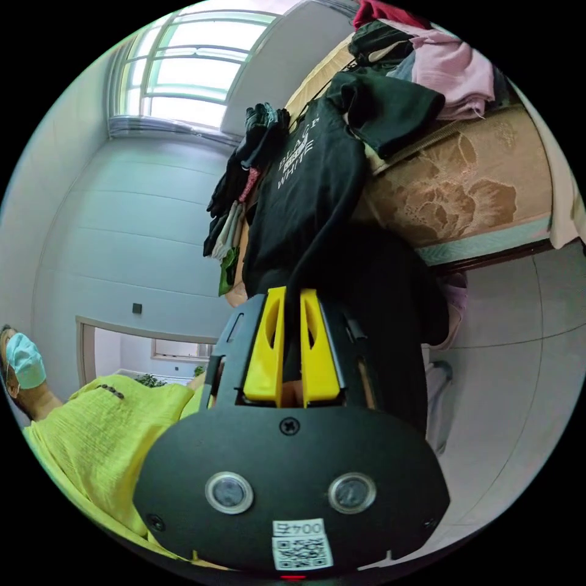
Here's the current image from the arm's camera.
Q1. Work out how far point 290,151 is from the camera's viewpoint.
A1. Approx. 584 mm.

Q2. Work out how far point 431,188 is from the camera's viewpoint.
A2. Approx. 182 mm.

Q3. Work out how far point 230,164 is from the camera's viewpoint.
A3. Approx. 993 mm.

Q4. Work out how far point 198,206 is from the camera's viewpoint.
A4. Approx. 2228 mm.

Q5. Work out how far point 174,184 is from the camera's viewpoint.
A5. Approx. 2021 mm.

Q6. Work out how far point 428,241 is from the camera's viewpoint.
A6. Approx. 282 mm.

